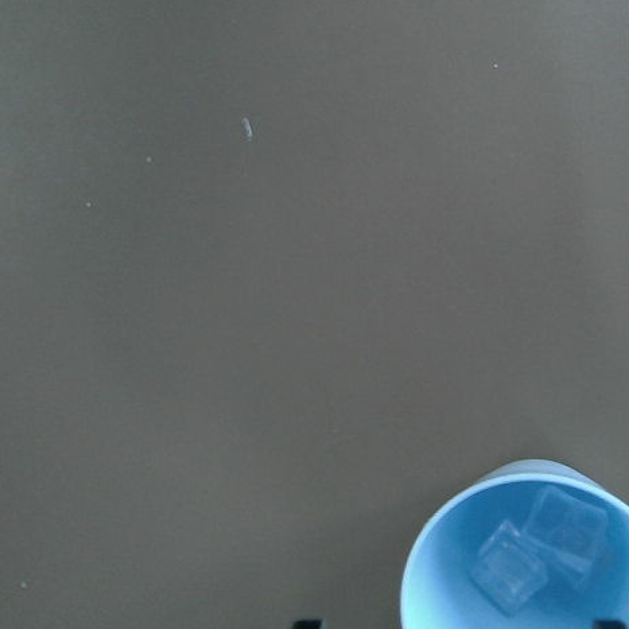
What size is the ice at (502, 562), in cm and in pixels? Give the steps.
Actual size ≈ 2.5 cm
Edges: (485, 543), (532, 595)
Size in pixels = √((532 - 485)² + (595 - 543)²) = 70 px
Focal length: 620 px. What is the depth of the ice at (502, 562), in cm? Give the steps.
Depth = focal length · actual size / size in pixels = 620 · 2.5 / 70 = 22.1 cm
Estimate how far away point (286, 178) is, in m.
0.281
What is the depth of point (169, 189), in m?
0.293
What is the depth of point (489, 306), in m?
0.259
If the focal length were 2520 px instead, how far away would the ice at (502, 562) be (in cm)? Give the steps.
Depth = focal length · actual size / size in pixels = 2520 · 2.5 / 70 = 90.0 cm
